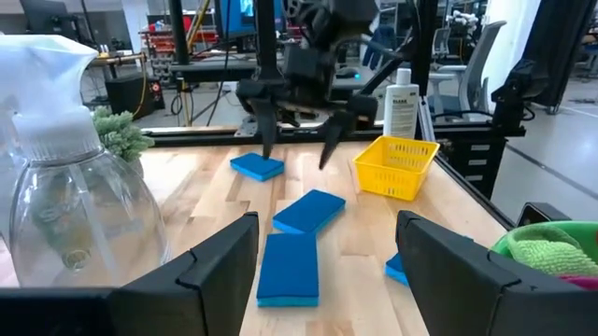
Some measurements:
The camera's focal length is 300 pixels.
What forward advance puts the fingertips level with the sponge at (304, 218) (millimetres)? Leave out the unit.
288

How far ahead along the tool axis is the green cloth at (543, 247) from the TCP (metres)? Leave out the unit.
0.034

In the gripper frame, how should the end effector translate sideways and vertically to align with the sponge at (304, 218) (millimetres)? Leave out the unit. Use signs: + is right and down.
[-8, 157]

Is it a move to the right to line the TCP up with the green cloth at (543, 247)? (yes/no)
yes

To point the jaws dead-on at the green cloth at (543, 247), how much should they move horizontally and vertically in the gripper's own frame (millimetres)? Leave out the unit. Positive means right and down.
[112, 33]

